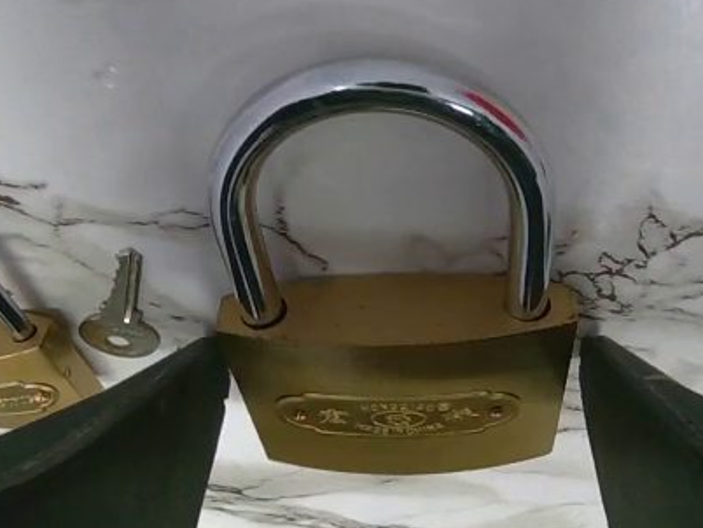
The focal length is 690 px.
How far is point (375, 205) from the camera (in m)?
0.12
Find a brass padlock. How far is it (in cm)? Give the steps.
Location: (382, 375)
Opposite edges: (232, 276), (551, 257)
Apparent size = √((551 - 232)² + (276 - 257)²) = 320 px
Actual size ≈ 5.5 cm
Distance = focal length · actual size / apparent size = 690 · 5.5 / 320 = 11.9 cm
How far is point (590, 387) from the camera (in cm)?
14.1
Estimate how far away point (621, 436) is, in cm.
11.7
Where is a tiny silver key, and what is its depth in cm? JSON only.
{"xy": [118, 331], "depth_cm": 14.4}
